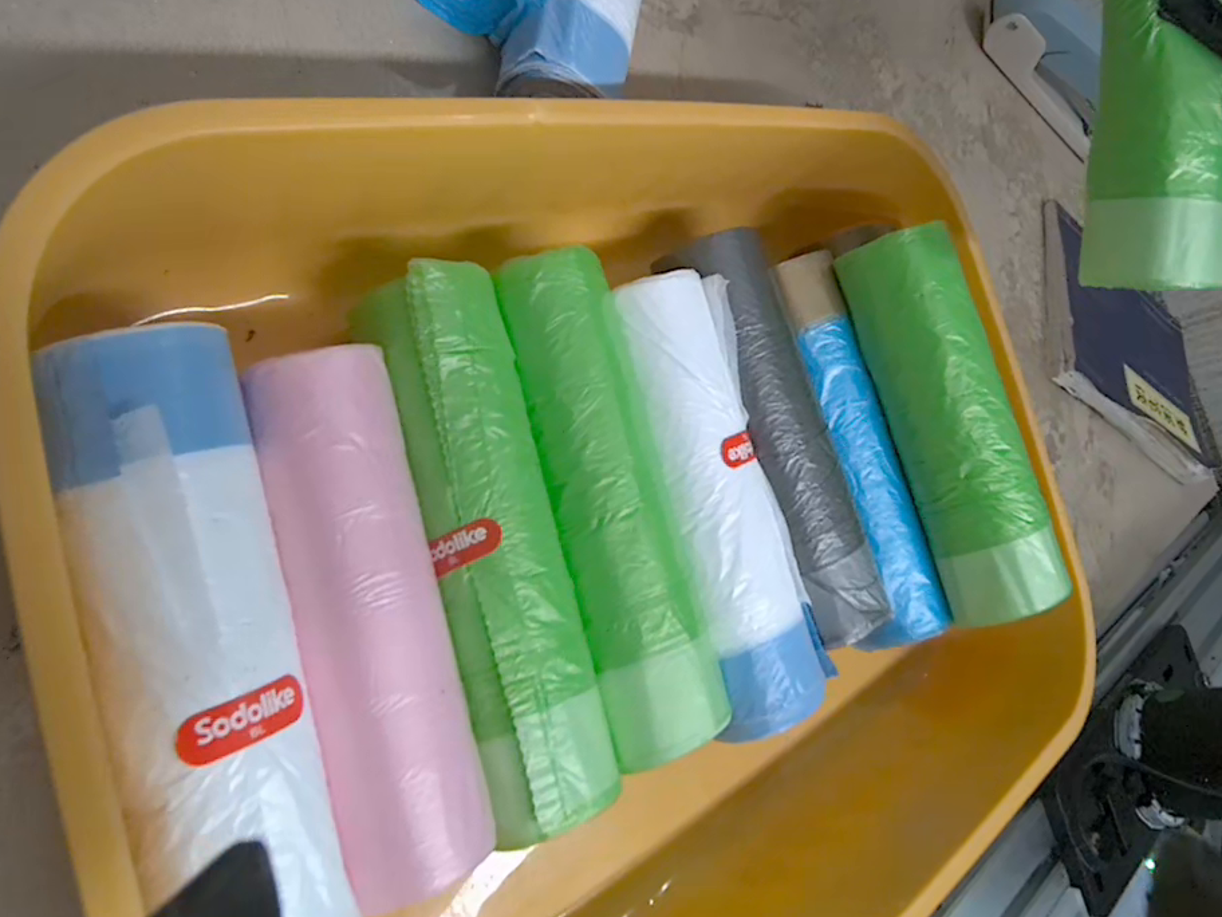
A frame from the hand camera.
> teleop here, will the green roll at (x=918, y=323) fit between the pads at 24 mm open? Yes or no?
No
> Please compare the white roll at (x=204, y=697) and the grey plastic roll at (x=838, y=569) and say which is nearer to the camera. Tell me briefly.
Should be the white roll.
> Estimate the camera's range to the green roll at (x=918, y=323). Tell me briefly.
Looks like 345 mm.
